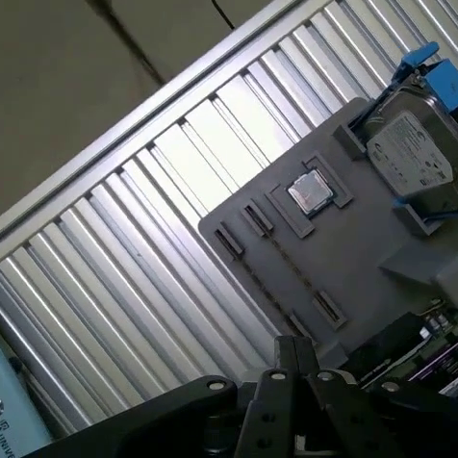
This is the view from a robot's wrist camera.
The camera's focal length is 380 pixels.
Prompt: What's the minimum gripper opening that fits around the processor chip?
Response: approx. 1.3 inches

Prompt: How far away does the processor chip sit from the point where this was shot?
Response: approx. 14.1 inches

